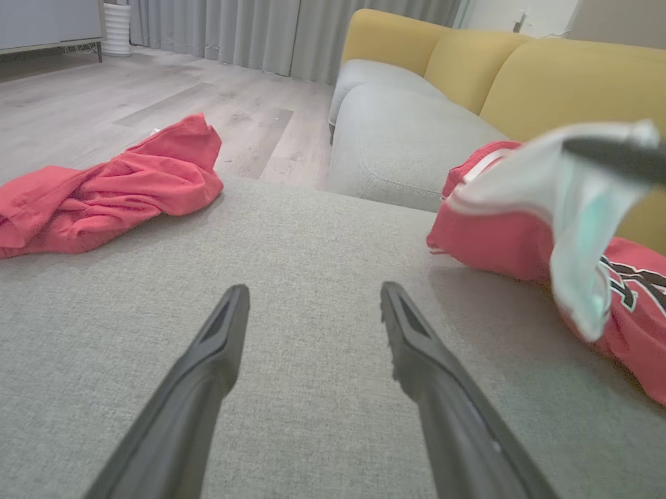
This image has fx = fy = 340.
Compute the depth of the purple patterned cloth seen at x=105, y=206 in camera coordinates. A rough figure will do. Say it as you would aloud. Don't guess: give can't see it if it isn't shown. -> can't see it
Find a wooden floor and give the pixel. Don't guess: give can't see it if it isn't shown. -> x=41, y=125
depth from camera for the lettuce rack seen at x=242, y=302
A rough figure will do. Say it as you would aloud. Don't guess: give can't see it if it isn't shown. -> can't see it
